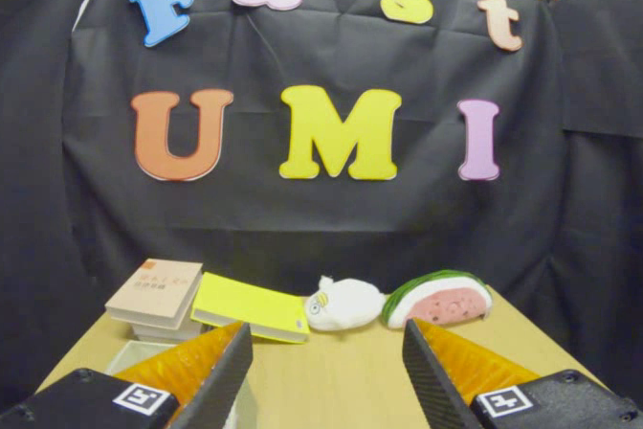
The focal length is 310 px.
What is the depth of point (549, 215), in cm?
101.6
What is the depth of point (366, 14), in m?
0.833
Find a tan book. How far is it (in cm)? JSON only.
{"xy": [153, 299], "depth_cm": 52.5}
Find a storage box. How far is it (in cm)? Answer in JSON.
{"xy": [246, 404], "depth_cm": 40.6}
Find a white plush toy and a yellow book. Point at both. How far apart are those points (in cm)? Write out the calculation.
White plush toy: pixel (344, 305), depth ~ 65.6 cm
Yellow book: pixel (230, 301), depth ~ 60.2 cm
Offset in the image plane ~ 24.8 cm
Depth offset = 65.6 - 60.2 = 5.4 cm
Distance = sqrt(offset in the image plane**2 + depth offset**2) = sqrt(24.8**2 + 5.4**2) = 25.4 cm
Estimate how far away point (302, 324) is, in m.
0.637
